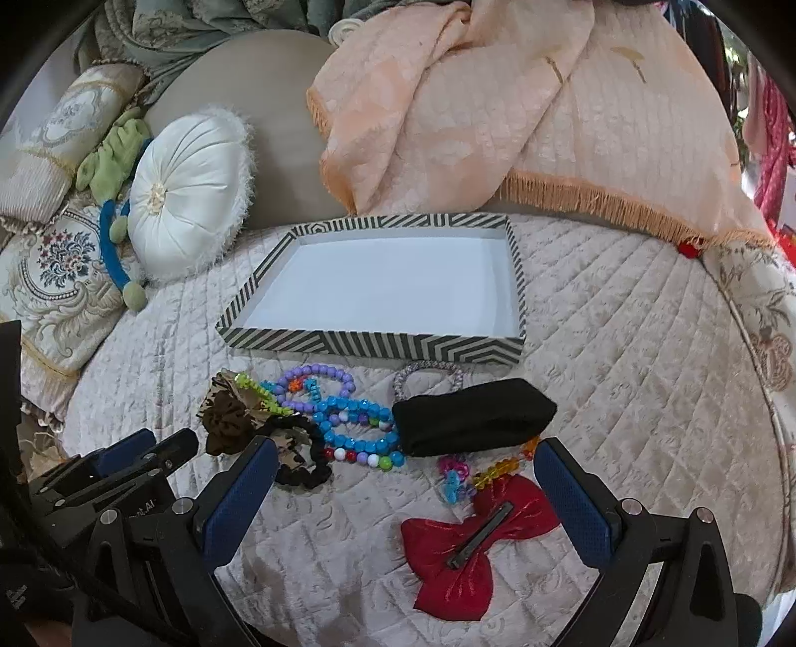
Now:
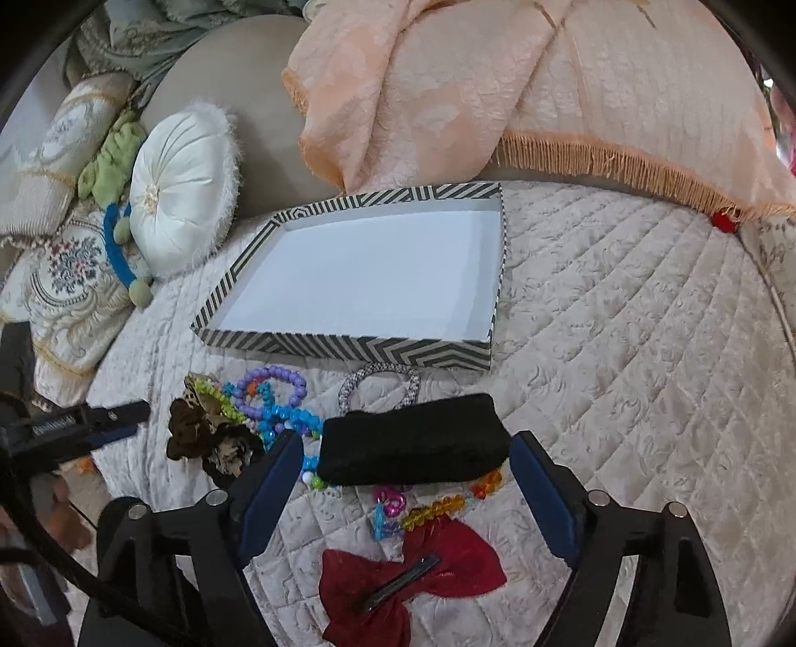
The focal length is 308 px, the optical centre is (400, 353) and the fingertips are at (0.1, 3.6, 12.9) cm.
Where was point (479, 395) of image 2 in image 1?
[517, 379]
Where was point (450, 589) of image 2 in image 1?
[523, 532]
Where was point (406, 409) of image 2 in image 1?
[462, 391]
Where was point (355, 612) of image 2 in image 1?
[449, 569]
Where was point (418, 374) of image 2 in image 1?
[461, 368]
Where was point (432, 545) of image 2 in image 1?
[503, 497]
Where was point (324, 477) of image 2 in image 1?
[405, 452]
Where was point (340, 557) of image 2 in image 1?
[421, 523]
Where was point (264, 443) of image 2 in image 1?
[323, 432]
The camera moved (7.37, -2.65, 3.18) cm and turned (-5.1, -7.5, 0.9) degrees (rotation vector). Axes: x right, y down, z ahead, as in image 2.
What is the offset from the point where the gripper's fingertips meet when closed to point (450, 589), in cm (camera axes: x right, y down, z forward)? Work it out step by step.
Same point in image 1: (523, 532)
Lens distortion: too large to triangulate
Depth by eye ~ 12.3 cm
Right of the camera ~ 2.6 cm
Down from the camera ~ 12.2 cm
Offset = (right, down, depth) - fingertips = (2.6, 12.2, 12.3) - (0.1, 3.6, 12.9) = (2.5, 8.6, -0.6) cm
Between the fingers? no
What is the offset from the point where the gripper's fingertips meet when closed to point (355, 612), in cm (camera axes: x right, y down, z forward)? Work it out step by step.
Same point in image 1: (449, 569)
Lens distortion: too large to triangulate
Depth by eye ~ 11.9 cm
Right of the camera ~ -2.3 cm
Down from the camera ~ 13.7 cm
Offset = (right, down, depth) - fingertips = (-2.3, 13.7, 11.9) - (0.1, 3.6, 12.9) = (-2.4, 10.1, -1.0) cm
Between the fingers? no
